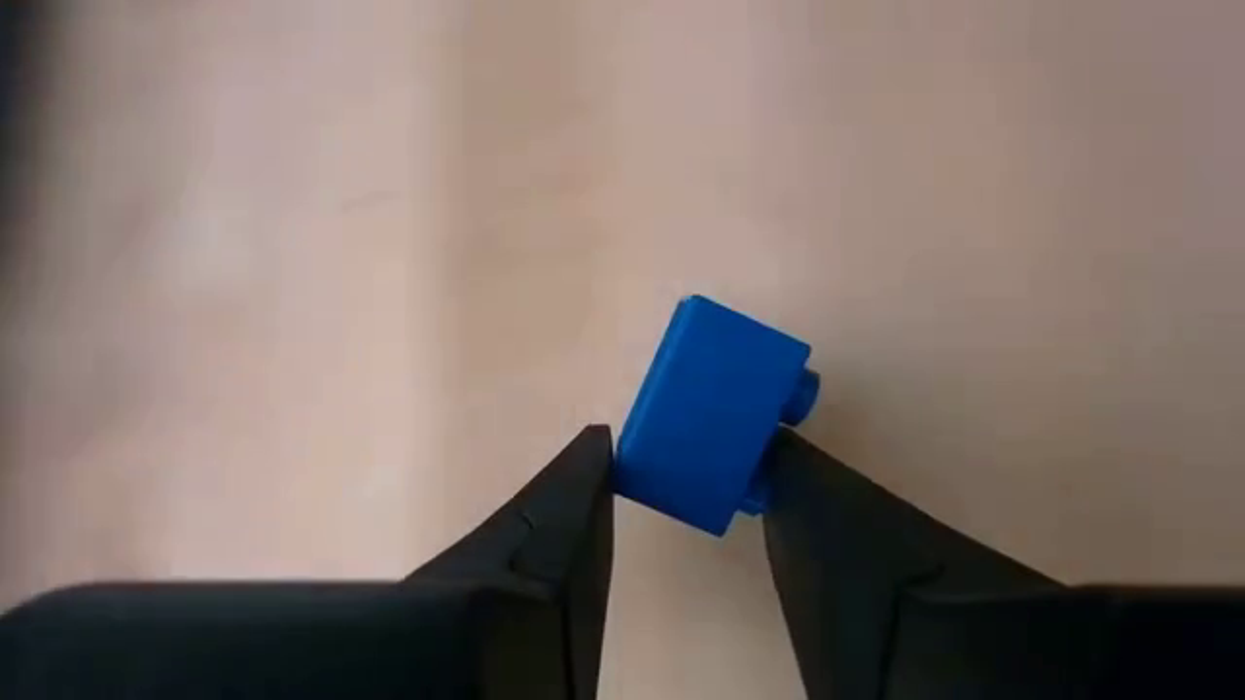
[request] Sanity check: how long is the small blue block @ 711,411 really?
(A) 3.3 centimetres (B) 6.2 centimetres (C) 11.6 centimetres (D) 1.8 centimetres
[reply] A
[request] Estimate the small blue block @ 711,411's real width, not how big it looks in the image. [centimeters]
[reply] 2.2 centimetres
